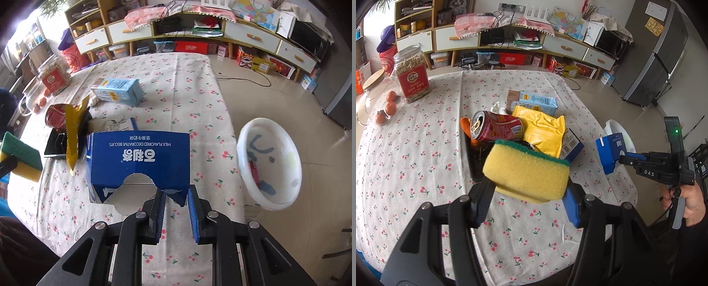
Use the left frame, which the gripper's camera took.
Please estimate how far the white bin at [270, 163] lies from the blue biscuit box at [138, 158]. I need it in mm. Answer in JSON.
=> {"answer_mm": 347}
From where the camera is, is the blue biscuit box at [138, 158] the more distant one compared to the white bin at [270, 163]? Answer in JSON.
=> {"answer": false}
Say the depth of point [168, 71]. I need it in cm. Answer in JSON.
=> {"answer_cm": 29.3}
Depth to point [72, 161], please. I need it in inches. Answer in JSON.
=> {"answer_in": 6.7}
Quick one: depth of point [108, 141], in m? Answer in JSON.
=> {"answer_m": 0.105}
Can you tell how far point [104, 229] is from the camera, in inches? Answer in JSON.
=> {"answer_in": 2.4}
